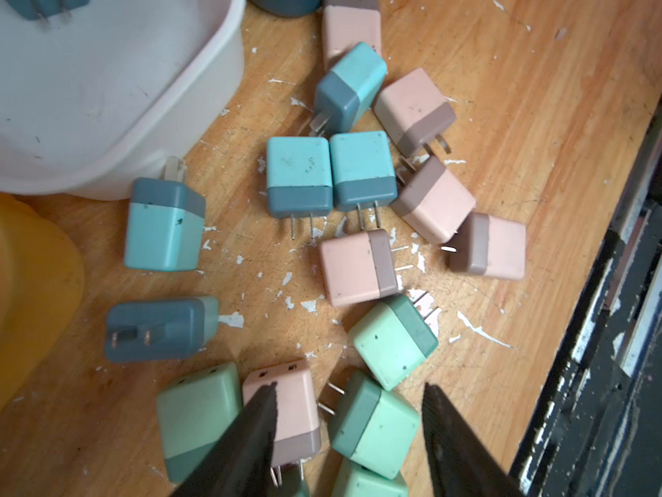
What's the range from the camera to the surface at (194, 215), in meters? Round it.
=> 0.17
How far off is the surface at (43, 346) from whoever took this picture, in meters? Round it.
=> 0.16
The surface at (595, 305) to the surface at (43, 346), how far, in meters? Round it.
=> 0.38
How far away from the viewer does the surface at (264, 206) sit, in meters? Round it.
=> 0.20
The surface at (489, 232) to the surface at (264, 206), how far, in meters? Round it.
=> 0.16
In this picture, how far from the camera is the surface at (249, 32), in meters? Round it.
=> 0.21
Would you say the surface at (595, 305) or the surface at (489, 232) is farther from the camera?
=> surface at (595, 305)
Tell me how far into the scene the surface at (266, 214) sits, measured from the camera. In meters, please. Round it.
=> 0.20
